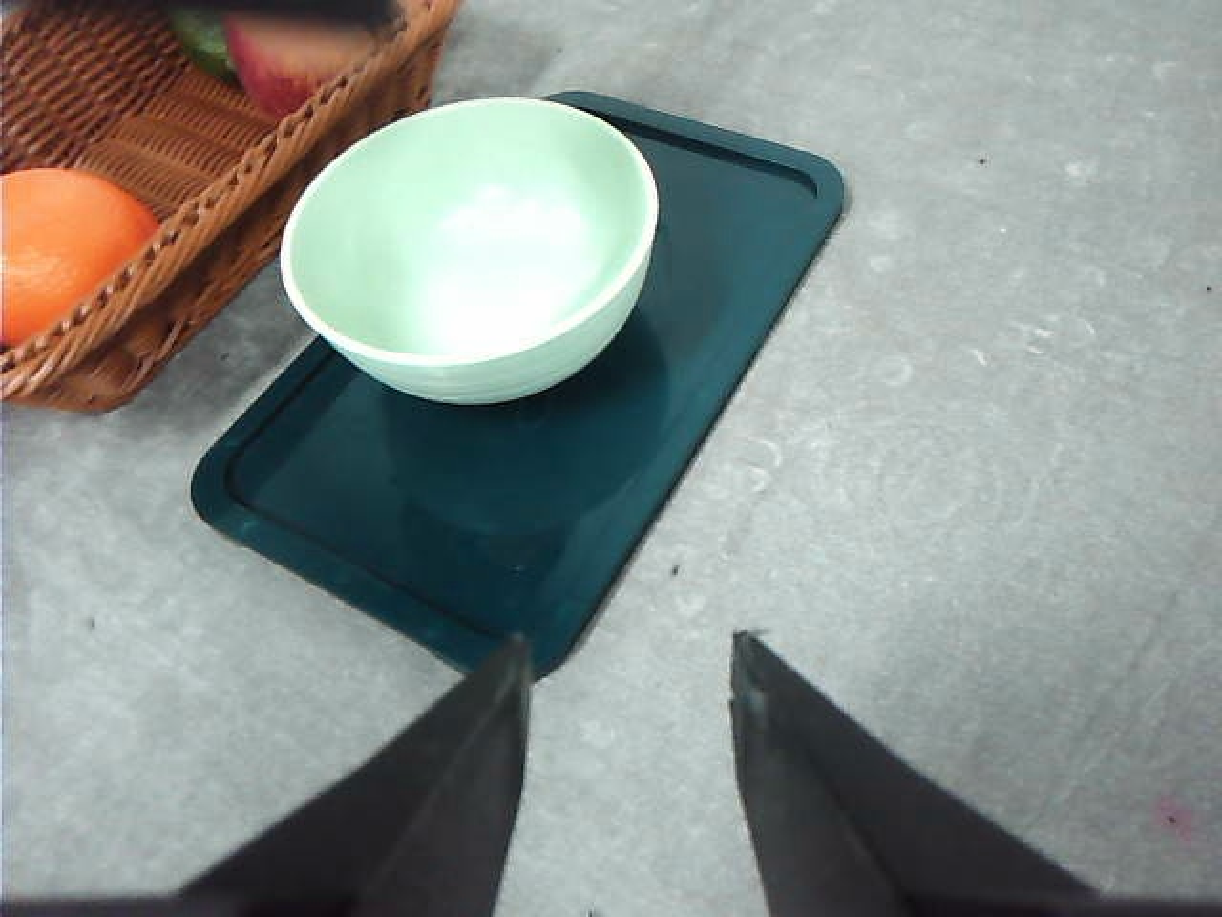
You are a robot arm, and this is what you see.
Which way should the basket at (104, 94) slide to reach the nearer side edge of the photo, left or right?
left
To move the basket at (104, 94) to the centre of the picture, should it be slid left or right?
right
